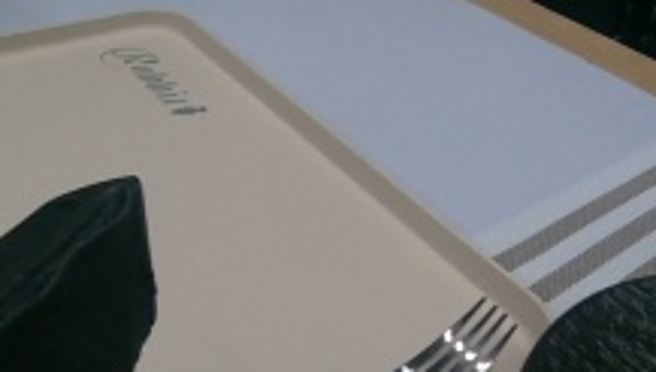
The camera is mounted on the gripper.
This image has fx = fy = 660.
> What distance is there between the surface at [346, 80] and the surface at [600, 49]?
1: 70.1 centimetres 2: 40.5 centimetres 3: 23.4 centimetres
3
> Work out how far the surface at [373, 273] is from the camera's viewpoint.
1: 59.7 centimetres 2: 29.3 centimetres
2
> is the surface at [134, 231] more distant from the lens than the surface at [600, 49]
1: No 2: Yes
1
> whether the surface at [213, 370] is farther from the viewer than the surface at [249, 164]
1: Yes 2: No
2
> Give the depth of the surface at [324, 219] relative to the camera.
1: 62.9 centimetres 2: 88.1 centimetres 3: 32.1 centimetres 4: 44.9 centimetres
3
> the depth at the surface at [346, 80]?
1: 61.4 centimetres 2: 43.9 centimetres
2
